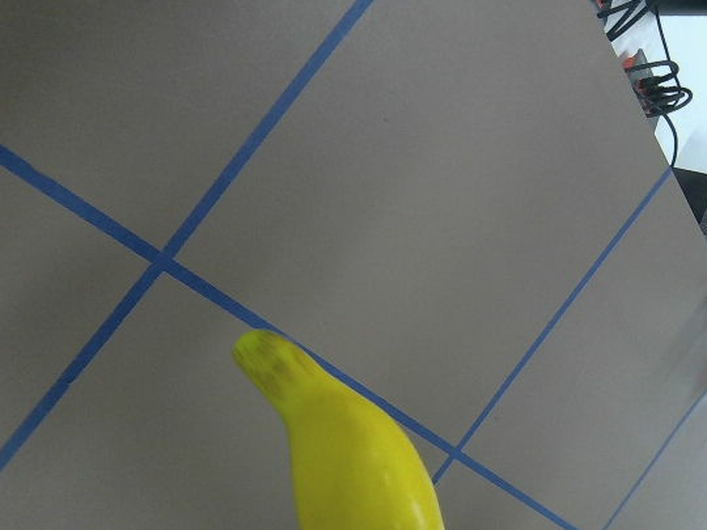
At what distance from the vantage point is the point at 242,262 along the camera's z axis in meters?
0.451

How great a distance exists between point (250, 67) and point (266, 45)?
0.060 ft

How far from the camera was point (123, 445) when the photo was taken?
1.474 feet

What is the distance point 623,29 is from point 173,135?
490 mm

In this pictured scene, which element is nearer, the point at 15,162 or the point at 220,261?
the point at 15,162

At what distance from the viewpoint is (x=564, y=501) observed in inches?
31.69

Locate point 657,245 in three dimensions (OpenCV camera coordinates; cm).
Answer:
(36.1, -2.3, 71.9)

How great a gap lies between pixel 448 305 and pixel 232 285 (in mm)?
219

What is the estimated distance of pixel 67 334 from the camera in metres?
0.402

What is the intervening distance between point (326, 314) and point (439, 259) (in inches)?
4.67

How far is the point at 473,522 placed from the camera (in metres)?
0.713

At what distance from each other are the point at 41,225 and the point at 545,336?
20.03 inches

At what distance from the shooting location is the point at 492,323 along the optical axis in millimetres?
616

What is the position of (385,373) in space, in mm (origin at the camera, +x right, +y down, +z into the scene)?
(30, 101, 562)

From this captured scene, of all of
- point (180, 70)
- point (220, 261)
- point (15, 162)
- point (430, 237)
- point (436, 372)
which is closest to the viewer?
point (15, 162)

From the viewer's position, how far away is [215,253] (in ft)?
1.436

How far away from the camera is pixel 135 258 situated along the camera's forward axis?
16.10 inches

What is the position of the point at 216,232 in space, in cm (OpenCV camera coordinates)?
(-9.7, -2.3, 43.3)

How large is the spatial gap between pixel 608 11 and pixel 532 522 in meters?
0.613

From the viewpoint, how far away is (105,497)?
0.455 meters

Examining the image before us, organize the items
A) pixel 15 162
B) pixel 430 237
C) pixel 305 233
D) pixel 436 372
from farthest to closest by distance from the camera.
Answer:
1. pixel 436 372
2. pixel 430 237
3. pixel 305 233
4. pixel 15 162

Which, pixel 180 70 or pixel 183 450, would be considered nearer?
pixel 180 70

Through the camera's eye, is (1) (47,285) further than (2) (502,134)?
No
